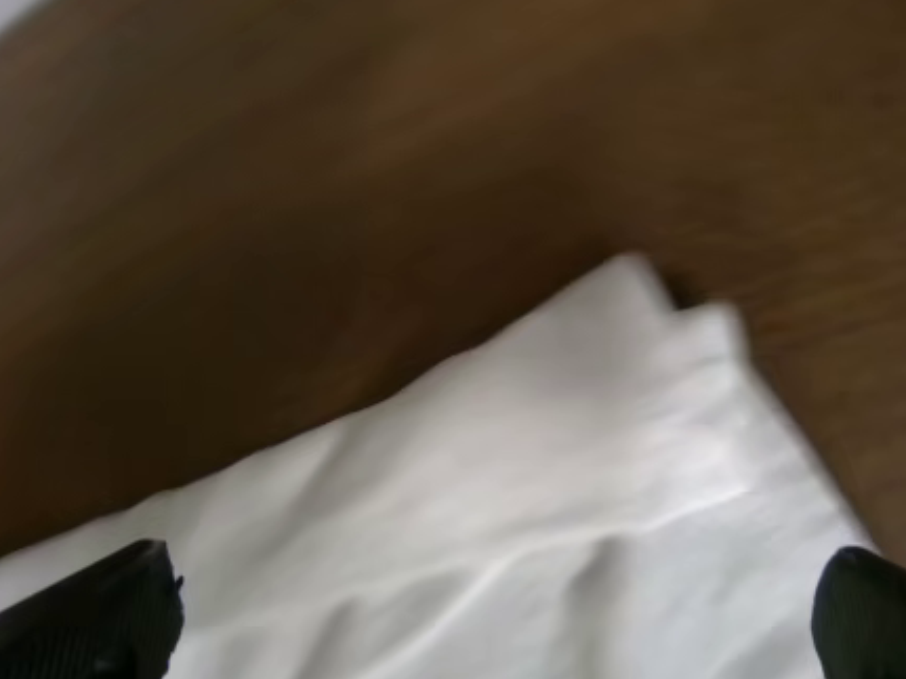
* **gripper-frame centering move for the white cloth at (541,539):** Right 0.5 inches and down 2.9 inches
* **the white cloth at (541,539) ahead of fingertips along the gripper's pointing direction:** 3.6 inches
